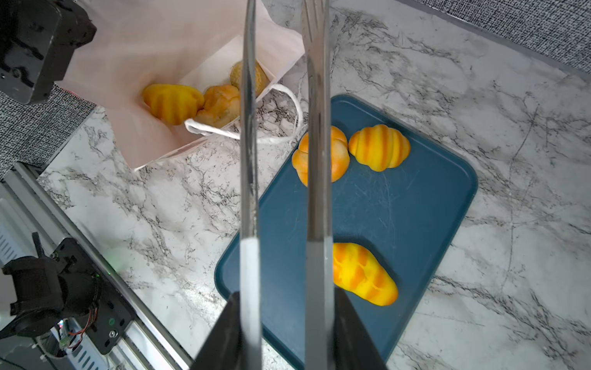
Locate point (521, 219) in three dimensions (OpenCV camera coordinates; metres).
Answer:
(0.337, 0.046, 0.407)

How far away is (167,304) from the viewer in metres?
0.440

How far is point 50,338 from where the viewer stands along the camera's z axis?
446mm

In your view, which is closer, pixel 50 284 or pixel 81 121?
pixel 50 284

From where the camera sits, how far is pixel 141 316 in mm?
439

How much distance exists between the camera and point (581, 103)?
429 mm

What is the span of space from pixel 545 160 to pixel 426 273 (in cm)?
25.3

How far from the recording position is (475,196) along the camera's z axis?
1.379 feet

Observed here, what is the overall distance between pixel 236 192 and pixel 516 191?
449mm

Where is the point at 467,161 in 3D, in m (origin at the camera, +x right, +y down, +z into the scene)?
(0.277, -0.037, 0.430)

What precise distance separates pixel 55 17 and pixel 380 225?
0.421 m

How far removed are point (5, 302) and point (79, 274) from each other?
120 mm

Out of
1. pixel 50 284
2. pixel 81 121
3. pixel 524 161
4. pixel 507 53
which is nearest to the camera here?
pixel 50 284

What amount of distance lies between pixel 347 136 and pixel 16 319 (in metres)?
0.513

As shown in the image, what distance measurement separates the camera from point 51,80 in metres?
0.158

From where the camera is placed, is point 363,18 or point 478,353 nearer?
point 478,353

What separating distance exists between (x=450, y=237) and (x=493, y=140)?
0.563 ft

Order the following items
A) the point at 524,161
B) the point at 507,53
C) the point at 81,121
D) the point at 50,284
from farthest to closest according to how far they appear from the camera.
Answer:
1. the point at 81,121
2. the point at 507,53
3. the point at 524,161
4. the point at 50,284

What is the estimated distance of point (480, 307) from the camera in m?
0.392

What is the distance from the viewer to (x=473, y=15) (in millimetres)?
484

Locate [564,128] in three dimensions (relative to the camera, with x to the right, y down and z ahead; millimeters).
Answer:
(429, -85, 425)

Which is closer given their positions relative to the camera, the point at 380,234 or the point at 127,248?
the point at 380,234

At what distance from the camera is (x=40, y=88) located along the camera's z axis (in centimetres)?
15.5
